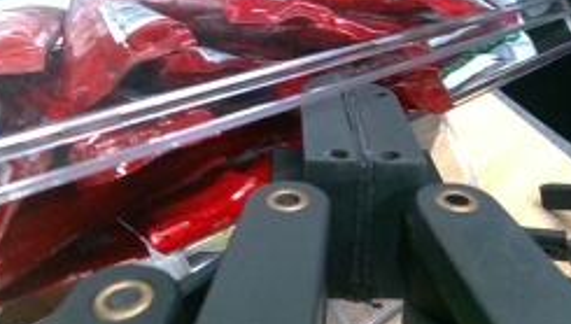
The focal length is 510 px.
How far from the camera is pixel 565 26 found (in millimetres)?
242

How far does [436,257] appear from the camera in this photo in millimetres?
69

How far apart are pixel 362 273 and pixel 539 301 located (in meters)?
0.039

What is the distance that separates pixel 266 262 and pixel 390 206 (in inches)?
1.26

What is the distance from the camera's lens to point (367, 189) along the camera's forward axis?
3.46 inches

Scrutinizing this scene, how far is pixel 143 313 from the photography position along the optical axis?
0.194ft

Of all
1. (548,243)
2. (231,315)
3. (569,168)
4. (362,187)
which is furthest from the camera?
(569,168)

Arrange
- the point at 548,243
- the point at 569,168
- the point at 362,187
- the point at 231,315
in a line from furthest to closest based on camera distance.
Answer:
the point at 569,168, the point at 548,243, the point at 362,187, the point at 231,315

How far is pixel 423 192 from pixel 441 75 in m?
0.123

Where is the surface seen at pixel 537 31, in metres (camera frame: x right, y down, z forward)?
(0.126, -0.065, 0.243)

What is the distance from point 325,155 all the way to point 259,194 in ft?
0.052

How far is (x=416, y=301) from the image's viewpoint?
82 mm

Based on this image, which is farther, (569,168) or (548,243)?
(569,168)

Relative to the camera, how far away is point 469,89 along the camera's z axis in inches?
7.53

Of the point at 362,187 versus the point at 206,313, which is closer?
the point at 206,313

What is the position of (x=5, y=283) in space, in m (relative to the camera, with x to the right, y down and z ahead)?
(-0.048, 0.021, 0.091)

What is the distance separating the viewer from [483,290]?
0.058 m

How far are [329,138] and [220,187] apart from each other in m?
0.023

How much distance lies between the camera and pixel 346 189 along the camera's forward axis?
0.088 m

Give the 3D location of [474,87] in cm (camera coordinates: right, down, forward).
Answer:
(7.4, -2.9, 19.4)

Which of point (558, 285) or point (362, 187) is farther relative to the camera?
point (362, 187)

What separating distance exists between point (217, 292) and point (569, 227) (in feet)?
1.558

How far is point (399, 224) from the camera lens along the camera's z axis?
0.290 ft
